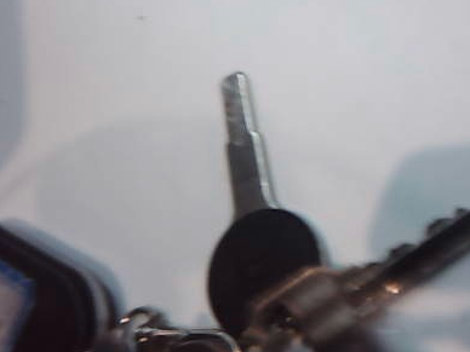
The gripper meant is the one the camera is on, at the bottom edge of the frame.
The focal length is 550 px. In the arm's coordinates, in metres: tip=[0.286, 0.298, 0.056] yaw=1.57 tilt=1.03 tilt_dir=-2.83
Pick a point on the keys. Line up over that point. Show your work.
Keys: at (299, 306)
Spot straight below the gripper: (284, 347)
Gap right in the image ≈ 0.005 m
Gap up in the image ≈ 0.007 m
Image right, in the arm's axes = (cos(yaw), sin(yaw)) = (cos(1.57), sin(1.57)) = (0.001, 1.000)
Image up, in the arm's axes = (-sin(yaw), cos(yaw)) = (-1.000, 0.001)
Move = gap right * image right + gap up * image up = 0.005 * (0.001, 1.000) + 0.007 * (-1.000, 0.001) = (-0.007, 0.005) m
Target = tip + move = (0.286, 0.298) + (-0.007, 0.005) = (0.279, 0.303) m
Distance to move = sqrt((-0.007)^2 + 0.005^2) = 0.009 m
Already lined up (within 0.02 m)? 0.009 < 0.02, so yes
